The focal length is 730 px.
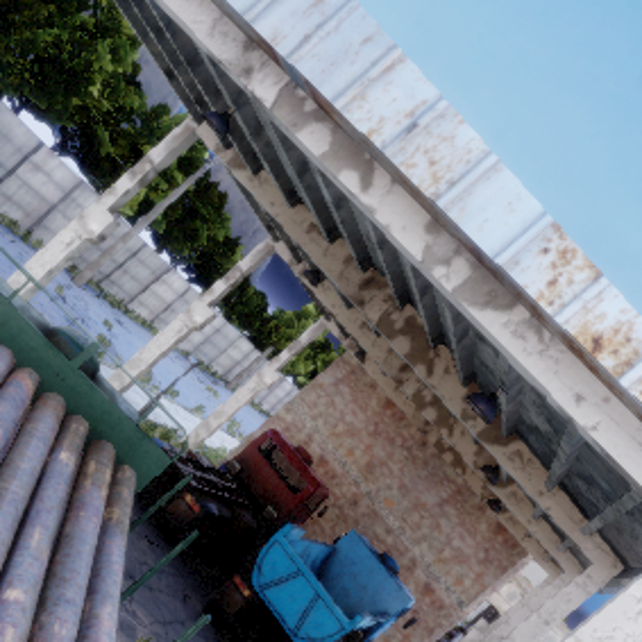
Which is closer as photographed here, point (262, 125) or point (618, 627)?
point (618, 627)

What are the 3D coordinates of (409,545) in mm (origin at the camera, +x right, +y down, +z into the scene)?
(3354, 8518, 26293)

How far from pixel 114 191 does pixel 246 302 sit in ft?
138

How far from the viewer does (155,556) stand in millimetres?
17557

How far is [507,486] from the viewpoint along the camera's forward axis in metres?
18.9

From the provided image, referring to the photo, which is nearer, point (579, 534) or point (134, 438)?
point (134, 438)

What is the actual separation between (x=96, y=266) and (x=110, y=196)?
19.5m

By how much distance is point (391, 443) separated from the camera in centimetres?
2786

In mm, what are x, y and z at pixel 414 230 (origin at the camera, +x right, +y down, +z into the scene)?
(955, -867, 7631)

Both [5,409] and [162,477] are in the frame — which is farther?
[162,477]

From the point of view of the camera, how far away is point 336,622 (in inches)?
613

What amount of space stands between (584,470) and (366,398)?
1837cm

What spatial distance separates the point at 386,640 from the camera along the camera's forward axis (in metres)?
25.2

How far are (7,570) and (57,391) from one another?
3.76 meters

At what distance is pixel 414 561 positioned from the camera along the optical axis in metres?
26.0

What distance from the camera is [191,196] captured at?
151 ft

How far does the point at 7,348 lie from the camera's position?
8300 mm

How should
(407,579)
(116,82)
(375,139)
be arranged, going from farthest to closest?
(116,82) > (407,579) > (375,139)

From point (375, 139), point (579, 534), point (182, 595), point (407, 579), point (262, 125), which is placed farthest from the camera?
point (407, 579)

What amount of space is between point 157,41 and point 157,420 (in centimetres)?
1773

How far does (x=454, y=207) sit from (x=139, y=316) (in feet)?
126

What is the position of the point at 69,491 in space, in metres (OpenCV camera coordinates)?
(-2.58, 1.77, 7.30)

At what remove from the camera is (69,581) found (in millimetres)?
5354
